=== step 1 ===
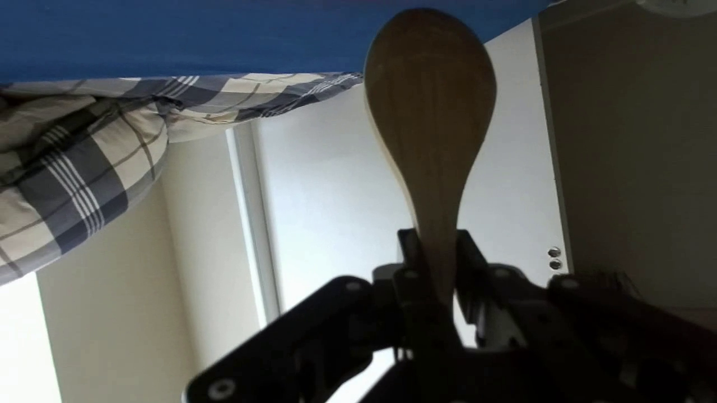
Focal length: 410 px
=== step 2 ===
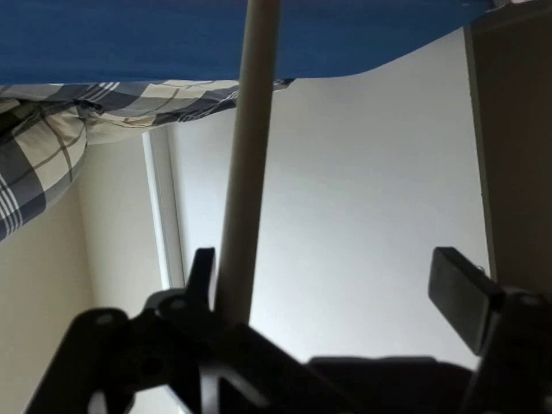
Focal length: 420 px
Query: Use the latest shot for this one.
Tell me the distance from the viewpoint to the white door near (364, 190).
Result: about 105 cm
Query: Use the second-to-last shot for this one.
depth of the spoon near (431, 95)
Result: about 16 cm
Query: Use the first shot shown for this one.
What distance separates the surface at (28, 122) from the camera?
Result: about 72 cm
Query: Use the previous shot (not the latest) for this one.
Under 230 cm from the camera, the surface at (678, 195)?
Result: yes
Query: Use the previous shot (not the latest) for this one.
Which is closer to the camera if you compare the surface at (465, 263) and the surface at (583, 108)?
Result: the surface at (465, 263)
